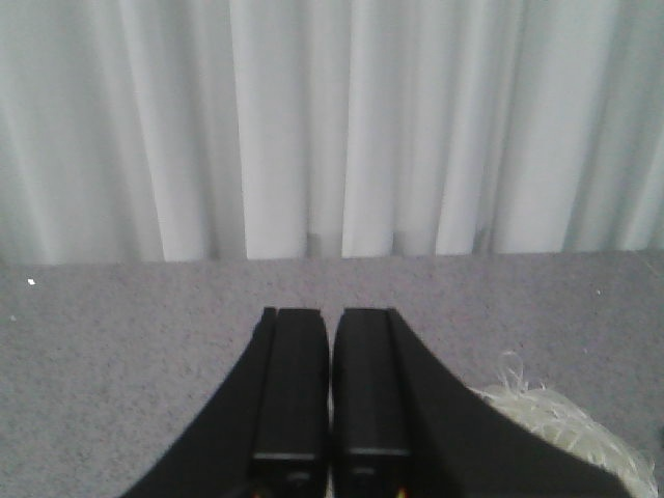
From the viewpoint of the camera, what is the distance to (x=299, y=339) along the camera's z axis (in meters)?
0.101

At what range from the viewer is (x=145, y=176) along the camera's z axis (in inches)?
27.66

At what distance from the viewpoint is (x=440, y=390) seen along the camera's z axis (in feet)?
0.262

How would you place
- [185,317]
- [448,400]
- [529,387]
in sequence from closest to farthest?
1. [448,400]
2. [529,387]
3. [185,317]

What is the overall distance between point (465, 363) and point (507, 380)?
4.4cm

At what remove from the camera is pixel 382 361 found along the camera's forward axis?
3.82 inches

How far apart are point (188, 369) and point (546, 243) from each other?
50.4cm

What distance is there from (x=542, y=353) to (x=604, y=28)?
14.77 inches

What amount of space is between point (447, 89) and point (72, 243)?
1.825ft

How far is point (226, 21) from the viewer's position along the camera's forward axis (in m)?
0.593

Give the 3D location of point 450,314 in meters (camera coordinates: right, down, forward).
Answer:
(0.141, 0.106, 0.610)

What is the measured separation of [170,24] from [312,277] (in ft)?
1.154

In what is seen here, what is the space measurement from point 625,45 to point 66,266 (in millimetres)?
777

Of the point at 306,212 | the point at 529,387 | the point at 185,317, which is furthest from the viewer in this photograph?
the point at 306,212

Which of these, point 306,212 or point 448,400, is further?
point 306,212

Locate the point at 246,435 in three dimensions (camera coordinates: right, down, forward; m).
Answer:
(-0.012, 0.029, 0.072)

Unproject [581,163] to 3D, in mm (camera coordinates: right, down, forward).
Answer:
(317, -80, 655)

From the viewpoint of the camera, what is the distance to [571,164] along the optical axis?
0.659 m

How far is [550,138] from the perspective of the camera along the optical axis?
2.128ft

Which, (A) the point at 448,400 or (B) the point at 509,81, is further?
(B) the point at 509,81

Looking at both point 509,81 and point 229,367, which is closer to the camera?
point 229,367

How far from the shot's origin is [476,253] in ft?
2.403

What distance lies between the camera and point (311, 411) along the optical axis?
0.080 metres
